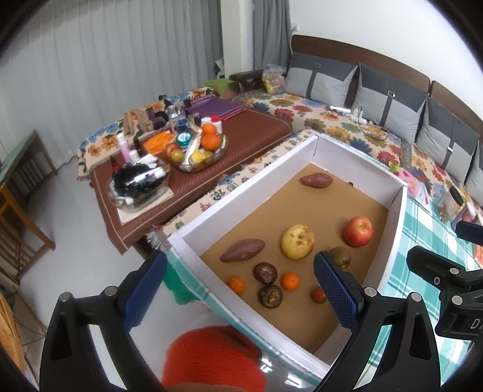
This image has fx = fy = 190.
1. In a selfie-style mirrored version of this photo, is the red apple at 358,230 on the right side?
no
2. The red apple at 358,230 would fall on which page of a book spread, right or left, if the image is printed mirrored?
left
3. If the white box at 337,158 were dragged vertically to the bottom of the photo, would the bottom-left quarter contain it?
no
